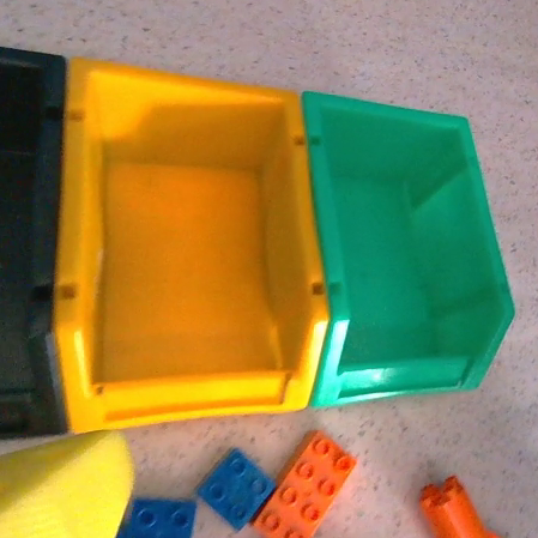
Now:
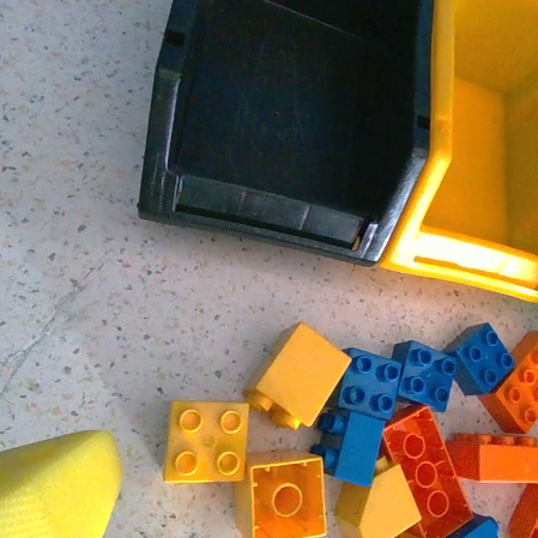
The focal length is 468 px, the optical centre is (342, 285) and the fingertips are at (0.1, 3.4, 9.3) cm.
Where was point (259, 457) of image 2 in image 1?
out of view
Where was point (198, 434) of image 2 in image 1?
out of view
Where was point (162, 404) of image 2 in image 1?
out of view
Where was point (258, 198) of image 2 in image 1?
out of view
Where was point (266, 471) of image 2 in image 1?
out of view
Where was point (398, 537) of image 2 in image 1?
out of view
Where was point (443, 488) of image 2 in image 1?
out of view
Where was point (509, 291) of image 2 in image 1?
[250, 411]
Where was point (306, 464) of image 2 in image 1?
out of view
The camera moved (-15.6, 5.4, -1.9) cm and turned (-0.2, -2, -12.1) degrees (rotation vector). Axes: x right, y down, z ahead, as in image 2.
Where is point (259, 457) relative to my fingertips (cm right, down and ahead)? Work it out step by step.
Same point in image 1: out of view, so can't triangulate
Depth ≈ 21.1 cm
Right of the camera = (x − centre x) × depth ÷ focal length = (259 − 342) × 21.1 ÷ 468 = -3.7 cm
Down from the camera = (y − centre y) × depth ÷ focal length = (457 − 285) × 21.1 ÷ 468 = 7.8 cm
From the fingertips = (right, down, depth) − fingertips = (-3.7, 7.8, 21.1) − (0.1, 3.4, 9.3) = (-3.8, 4.4, 11.8) cm
Between the fingers? no
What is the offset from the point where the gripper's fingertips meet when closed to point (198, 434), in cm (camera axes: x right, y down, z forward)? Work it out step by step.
Same point in image 1: out of view, so can't triangulate
Depth ≈ 18.8 cm
Right of the camera = (x − centre x) × depth ÷ focal length = (198 − 342) × 18.8 ÷ 468 = -5.8 cm
Down from the camera = (y − centre y) × depth ÷ focal length = (434 − 285) × 18.8 ÷ 468 = 6.0 cm
From the fingertips = (right, down, depth) − fingertips = (-5.8, 6.0, 18.8) − (0.1, 3.4, 9.3) = (-5.9, 2.6, 9.5) cm
Between the fingers? no
